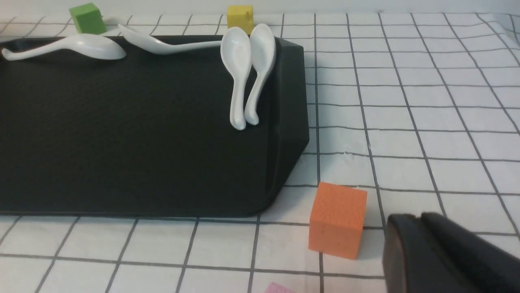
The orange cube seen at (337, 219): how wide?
3.3 centimetres
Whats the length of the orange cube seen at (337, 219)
4.9 centimetres
